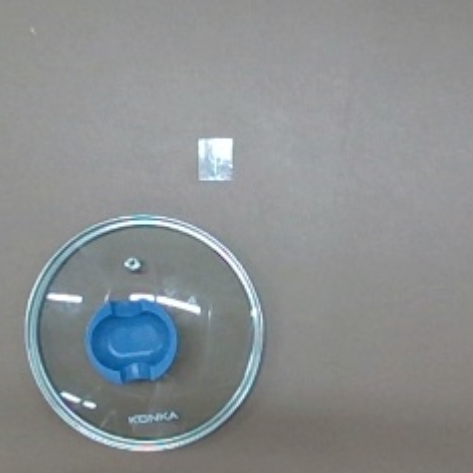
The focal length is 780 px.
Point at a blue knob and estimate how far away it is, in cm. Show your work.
Position in the image: (133, 339)
Endpoints: (87, 342), (177, 342)
Size in pixels = 177 − 87 = 90 px
Actual size ≈ 6.0 cm
Depth = focal length × actual size / size in pixels = 780 × 6.0 / 90 = 52.0 cm
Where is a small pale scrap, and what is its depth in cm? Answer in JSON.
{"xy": [213, 149], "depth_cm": 55.7}
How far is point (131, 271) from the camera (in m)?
0.562
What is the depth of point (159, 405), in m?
0.569
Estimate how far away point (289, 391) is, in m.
0.567
